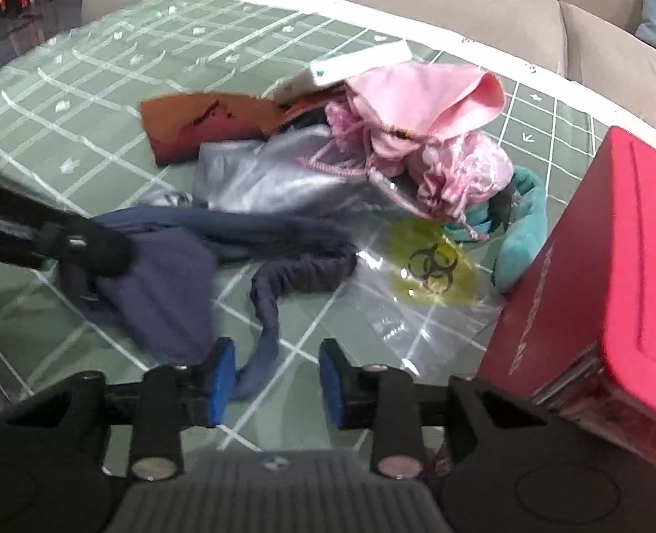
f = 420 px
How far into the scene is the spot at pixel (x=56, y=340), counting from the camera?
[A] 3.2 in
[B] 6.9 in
B
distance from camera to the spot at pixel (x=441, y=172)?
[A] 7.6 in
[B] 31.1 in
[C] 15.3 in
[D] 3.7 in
A
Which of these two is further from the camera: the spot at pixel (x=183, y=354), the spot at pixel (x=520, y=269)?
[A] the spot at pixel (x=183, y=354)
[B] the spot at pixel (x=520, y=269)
B
